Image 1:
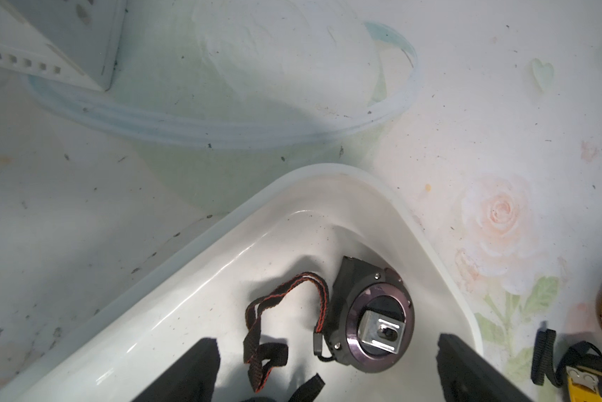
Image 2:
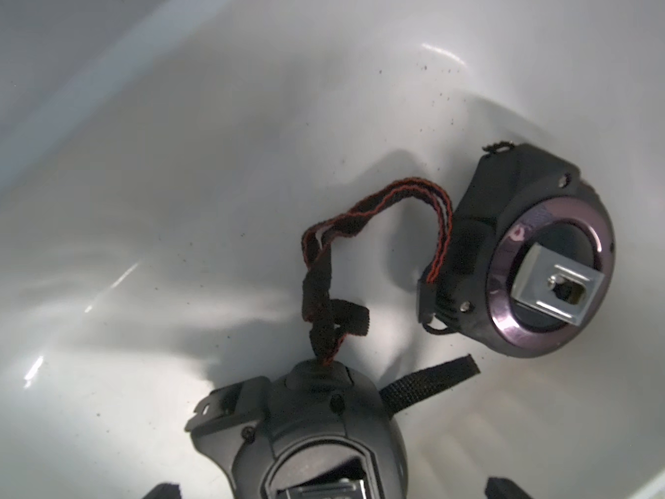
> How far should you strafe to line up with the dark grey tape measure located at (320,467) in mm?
4mm to the left
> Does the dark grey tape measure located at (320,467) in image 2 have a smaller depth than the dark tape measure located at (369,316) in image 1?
Yep
